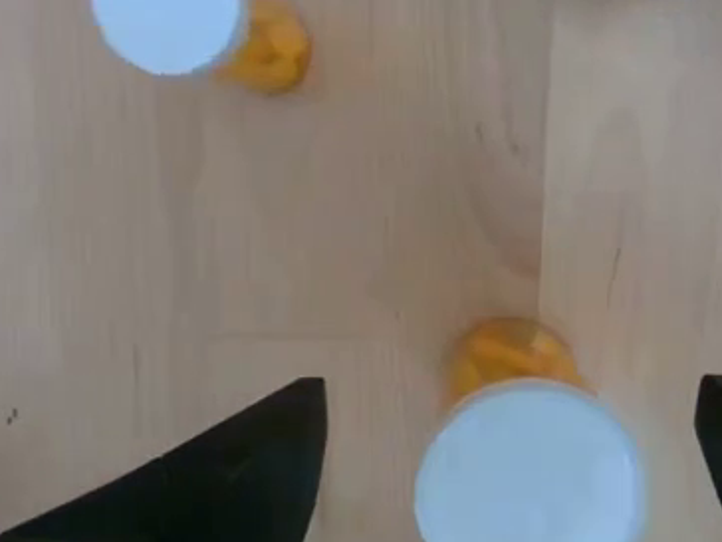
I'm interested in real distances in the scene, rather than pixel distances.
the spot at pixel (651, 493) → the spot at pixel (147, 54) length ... 17.2 cm
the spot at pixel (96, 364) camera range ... 19.8 cm
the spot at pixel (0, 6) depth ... 18.2 cm
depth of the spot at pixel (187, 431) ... 19.8 cm
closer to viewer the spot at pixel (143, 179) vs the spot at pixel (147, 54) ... the spot at pixel (147, 54)
